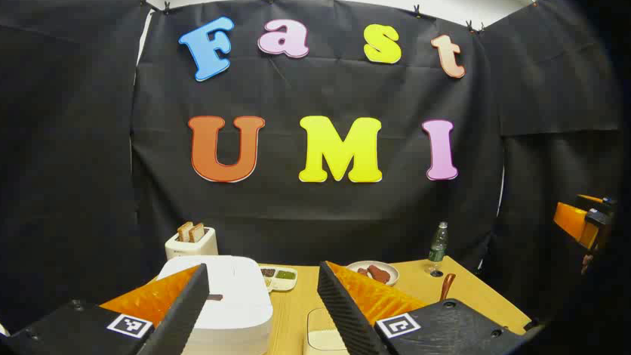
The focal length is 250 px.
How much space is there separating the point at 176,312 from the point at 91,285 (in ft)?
3.210

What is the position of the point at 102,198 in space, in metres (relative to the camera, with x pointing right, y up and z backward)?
(-0.779, -0.106, -0.632)

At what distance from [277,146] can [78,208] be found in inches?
32.38

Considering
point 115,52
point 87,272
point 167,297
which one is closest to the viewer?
point 167,297

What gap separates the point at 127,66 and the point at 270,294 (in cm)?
114.7

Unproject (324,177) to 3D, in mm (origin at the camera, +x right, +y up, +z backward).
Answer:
(35, 1, -946)

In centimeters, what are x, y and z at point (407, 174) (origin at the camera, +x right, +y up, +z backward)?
(38.8, 1.1, -96.3)

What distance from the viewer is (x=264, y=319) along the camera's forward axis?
12.65 inches

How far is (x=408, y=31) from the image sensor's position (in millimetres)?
952

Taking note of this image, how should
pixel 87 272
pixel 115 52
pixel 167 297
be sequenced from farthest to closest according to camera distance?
pixel 115 52, pixel 87 272, pixel 167 297

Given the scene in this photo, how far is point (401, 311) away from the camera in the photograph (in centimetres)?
9.8

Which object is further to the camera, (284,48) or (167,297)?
(284,48)

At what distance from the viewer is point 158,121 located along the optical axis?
2.654ft

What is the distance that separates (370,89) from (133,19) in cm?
117.1

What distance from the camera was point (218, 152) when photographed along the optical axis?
87.5 centimetres

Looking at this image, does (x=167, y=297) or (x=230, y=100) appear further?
(x=230, y=100)

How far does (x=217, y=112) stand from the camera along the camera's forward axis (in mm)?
865

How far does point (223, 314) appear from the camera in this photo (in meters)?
0.311

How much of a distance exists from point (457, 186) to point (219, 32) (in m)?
1.332

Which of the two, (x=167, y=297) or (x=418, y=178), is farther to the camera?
(x=418, y=178)

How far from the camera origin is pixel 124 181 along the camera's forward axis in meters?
0.738

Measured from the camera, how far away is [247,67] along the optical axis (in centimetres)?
87.9

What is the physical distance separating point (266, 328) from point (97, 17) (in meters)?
1.301
